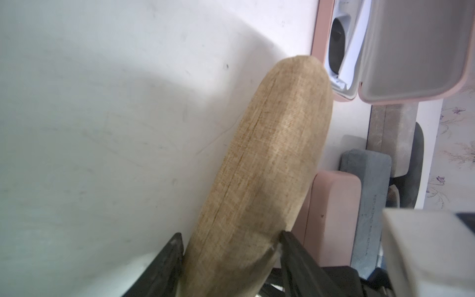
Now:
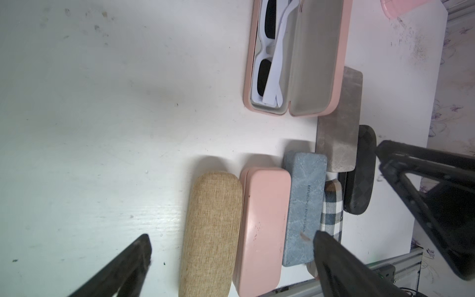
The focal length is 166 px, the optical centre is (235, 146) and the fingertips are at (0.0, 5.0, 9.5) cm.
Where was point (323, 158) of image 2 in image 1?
[388, 159]
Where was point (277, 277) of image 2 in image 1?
out of view
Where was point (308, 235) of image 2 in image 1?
[368, 261]
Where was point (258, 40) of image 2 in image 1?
out of view
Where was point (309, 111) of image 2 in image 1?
[396, 96]
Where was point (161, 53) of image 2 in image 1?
out of view
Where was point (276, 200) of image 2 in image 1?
[347, 218]
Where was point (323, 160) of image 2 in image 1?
[389, 163]
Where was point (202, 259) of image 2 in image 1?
out of view
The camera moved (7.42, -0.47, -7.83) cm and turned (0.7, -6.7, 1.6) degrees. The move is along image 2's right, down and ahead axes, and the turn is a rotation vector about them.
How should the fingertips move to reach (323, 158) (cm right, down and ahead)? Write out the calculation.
In image 1: (388, 159)
Lens distortion: small
Corrected for the turn = (388, 159) rotated by (-0.7, 6.7, -1.6) degrees = (429, 158)
Disparity in x = 429 - 323 = 106 px
Pixels from centre = 429 - 235 = 194 px
Depth = (focal length * move right - pixels from centre * move ahead) / disparity = (166 * 7.42 - 194 * (-7.83)) / 106 = (1231.72 - (-1519.02)) / 106 = 2750.74 / 106 = 26.0 cm
Right of the camera ≈ 13.7 cm
Down from the camera ≈ 1.7 cm
From the fingertips = (right, down, depth) - fingertips = (13.7, 1.7, 26.0) - (0.0, 5.0, 9.5) = (13.7, -3.3, 16.5) cm
Would closing now pinch that exact spot? no
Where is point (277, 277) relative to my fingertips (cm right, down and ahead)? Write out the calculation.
In image 1: out of view, so can't triangulate
Depth by eye ≈ 23.7 cm
Right of the camera ≈ 6.0 cm
Down from the camera ≈ 17.5 cm
From the fingertips = (right, down, depth) - fingertips = (6.0, 17.5, 23.7) - (0.0, 5.0, 9.5) = (6.0, 12.5, 14.2) cm
Would closing now pinch that exact spot? no
